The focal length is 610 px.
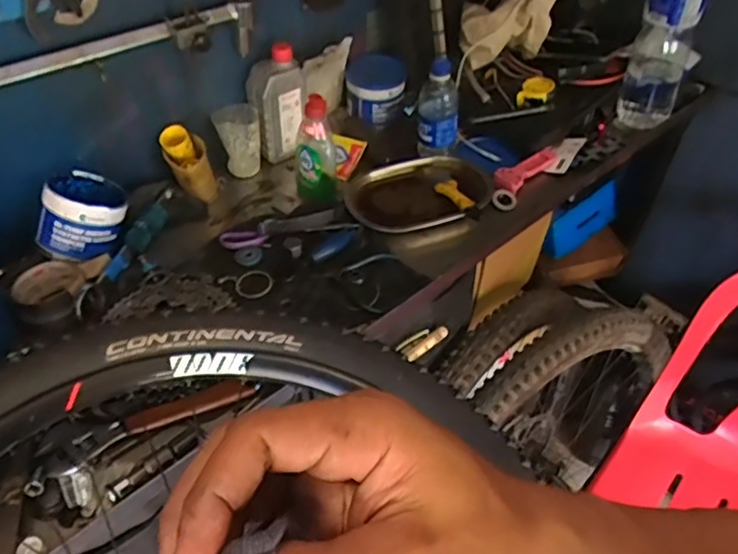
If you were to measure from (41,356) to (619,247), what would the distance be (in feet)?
3.903

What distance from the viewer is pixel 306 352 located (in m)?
0.662

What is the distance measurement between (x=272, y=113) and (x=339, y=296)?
0.327 m

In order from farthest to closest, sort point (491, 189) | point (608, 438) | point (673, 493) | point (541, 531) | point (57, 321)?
point (608, 438) > point (673, 493) > point (491, 189) > point (57, 321) > point (541, 531)

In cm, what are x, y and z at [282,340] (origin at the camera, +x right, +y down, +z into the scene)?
(-9.3, 6.9, 66.0)

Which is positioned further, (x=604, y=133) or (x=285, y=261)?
(x=604, y=133)

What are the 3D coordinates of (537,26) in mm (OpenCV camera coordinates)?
(295, -439, 1075)

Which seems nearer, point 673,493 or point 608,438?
point 673,493

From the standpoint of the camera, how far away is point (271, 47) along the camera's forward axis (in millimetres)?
923

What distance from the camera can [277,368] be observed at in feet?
2.167

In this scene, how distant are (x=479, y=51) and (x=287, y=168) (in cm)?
40.9

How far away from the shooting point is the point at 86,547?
0.605 m

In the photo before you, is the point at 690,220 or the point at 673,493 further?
the point at 690,220

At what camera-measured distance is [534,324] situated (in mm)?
1026

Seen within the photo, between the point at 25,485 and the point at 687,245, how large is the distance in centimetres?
128.4

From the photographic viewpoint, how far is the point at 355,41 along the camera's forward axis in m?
1.042

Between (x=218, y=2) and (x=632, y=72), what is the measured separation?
0.727 m

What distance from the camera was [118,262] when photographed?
0.814 m

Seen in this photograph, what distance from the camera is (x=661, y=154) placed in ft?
3.911

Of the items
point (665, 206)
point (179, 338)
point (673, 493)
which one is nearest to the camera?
point (179, 338)

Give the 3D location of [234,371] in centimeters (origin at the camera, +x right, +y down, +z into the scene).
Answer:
(-14.4, 10.2, 65.6)

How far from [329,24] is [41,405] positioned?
71.8 centimetres

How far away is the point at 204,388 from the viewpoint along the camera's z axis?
68.5 centimetres
